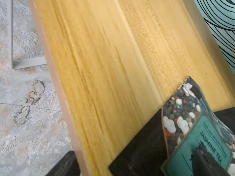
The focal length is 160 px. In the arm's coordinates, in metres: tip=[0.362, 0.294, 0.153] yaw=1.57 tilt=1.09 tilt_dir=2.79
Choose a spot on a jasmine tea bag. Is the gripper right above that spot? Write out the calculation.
Jasmine tea bag: at (197, 132)
Spot straight below the gripper: (69, 161)
Offset right in the image ≈ 0.038 m
Offset up in the image ≈ 0.016 m
Image right, in the arm's axes = (cos(yaw), sin(yaw)) = (cos(1.57), sin(1.57)) = (0.001, 1.000)
Image up, in the arm's axes = (-sin(yaw), cos(yaw)) = (-1.000, 0.001)
Move = offset right × image right + offset up × image up = 0.038 × (0.001, 1.000) + 0.016 × (-1.000, 0.001) = (-0.016, 0.038) m
Goal = tip + move = (0.362, 0.294) + (-0.016, 0.038) = (0.346, 0.332) m
Distance to move = √((-0.016)² + 0.038²) = 0.041 m
Lined up (within 0.02 m)? 0.041 ≥ 0.02, so no
